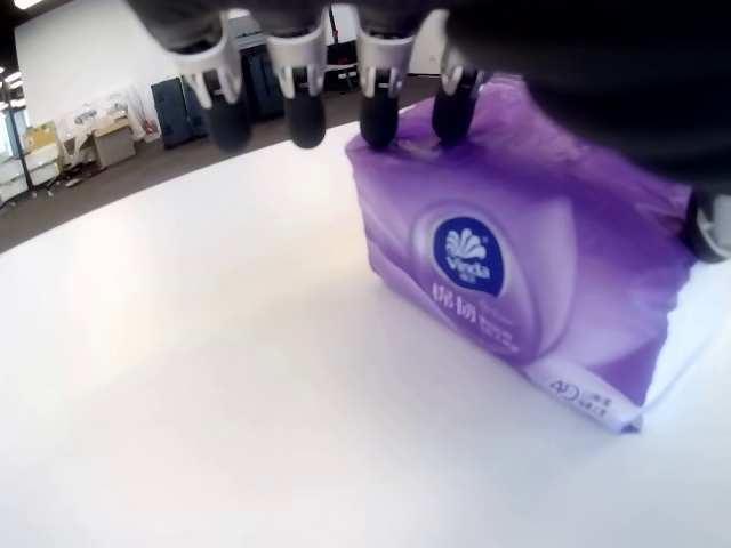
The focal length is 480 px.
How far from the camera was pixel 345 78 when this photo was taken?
5.349m

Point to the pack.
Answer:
(513,263)

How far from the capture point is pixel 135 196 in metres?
0.410

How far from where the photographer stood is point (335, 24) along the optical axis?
220.67 inches

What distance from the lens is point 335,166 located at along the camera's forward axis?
14.27 inches

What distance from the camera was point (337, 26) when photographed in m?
5.608
